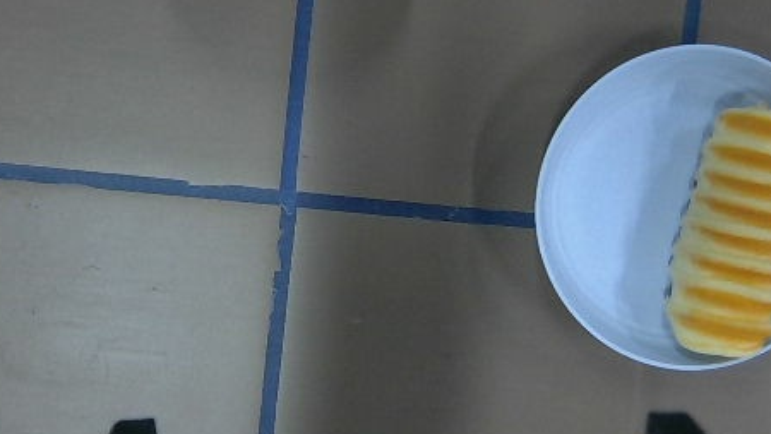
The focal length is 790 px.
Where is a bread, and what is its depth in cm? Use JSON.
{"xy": [729, 265], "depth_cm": 46.5}
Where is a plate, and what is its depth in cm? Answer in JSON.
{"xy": [617, 170], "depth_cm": 50.2}
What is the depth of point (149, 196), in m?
0.495
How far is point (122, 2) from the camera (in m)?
0.489
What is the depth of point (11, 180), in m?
0.492
